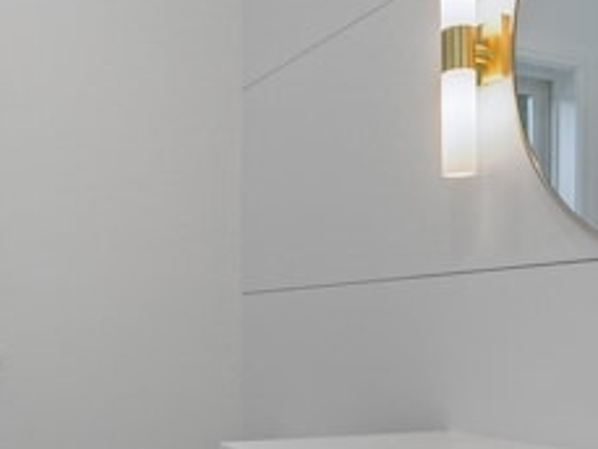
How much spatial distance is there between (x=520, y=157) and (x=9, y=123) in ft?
4.35

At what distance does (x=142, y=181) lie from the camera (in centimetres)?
234

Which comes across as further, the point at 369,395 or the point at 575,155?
the point at 369,395

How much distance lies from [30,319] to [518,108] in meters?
1.32

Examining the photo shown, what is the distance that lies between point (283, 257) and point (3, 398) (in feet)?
2.73

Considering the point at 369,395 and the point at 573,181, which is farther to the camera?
the point at 369,395

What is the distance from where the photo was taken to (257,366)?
2.33 meters

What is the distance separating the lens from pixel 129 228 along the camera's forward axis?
2.30m

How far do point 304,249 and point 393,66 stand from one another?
52 cm

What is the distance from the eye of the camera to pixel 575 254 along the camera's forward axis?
4.55 ft

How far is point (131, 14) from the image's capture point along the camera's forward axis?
239 cm

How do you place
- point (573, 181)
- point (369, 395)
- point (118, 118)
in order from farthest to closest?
point (118, 118), point (369, 395), point (573, 181)

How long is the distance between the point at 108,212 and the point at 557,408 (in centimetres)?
135

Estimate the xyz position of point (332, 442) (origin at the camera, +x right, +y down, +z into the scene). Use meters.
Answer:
(0.05, 0.36, 1.35)

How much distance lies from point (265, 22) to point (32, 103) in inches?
26.9

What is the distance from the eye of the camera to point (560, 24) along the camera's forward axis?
1.46m

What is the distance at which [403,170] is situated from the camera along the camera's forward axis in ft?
5.86

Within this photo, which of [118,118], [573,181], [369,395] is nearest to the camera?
[573,181]

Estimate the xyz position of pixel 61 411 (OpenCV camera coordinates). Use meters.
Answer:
(-0.65, 0.50, 2.14)

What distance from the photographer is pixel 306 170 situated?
216cm

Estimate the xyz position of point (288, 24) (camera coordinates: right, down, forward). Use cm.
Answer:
(-4, -51, 230)

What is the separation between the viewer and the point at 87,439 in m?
2.16
